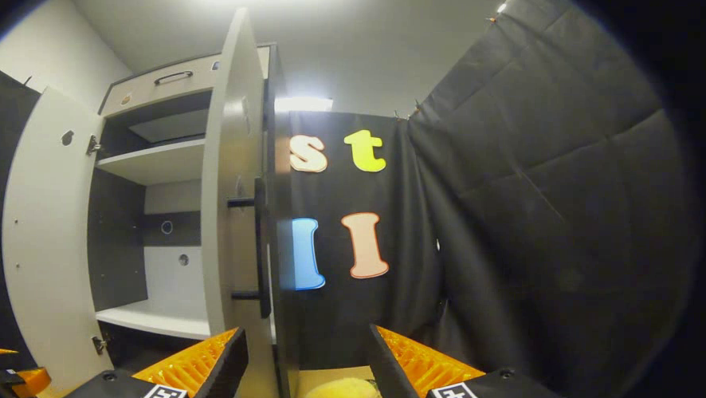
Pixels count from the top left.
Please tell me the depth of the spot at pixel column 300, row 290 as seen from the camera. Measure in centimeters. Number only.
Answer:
94.5
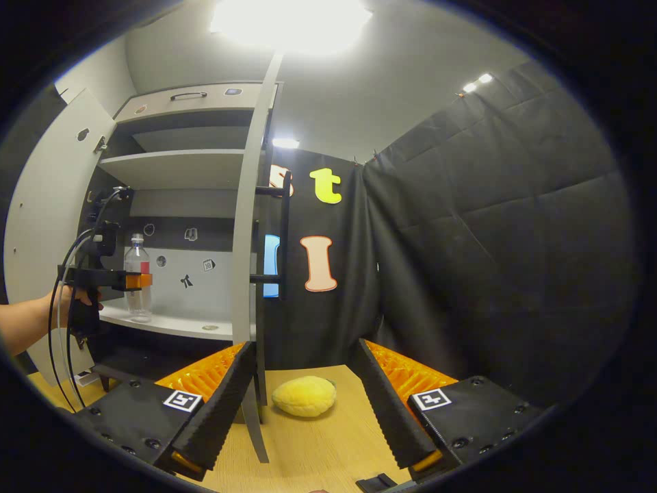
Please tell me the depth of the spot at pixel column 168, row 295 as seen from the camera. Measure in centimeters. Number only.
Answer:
56.8
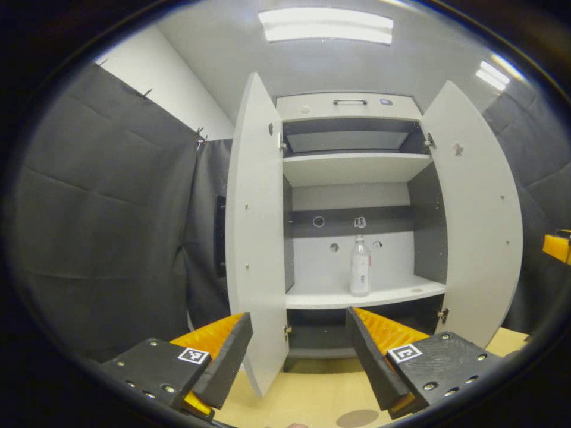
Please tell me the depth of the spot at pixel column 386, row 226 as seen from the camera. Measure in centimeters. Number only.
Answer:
67.6
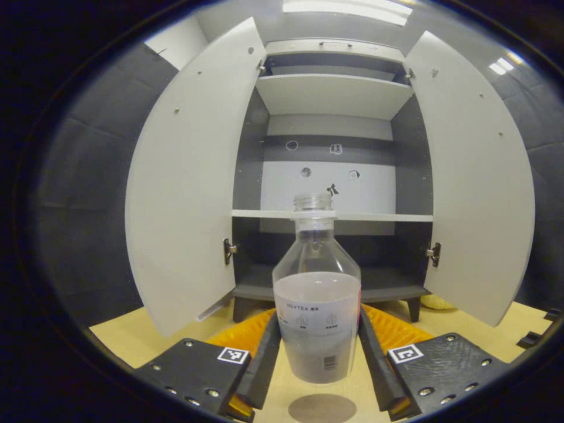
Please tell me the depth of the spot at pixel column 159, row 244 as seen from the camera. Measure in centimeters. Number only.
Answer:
21.2
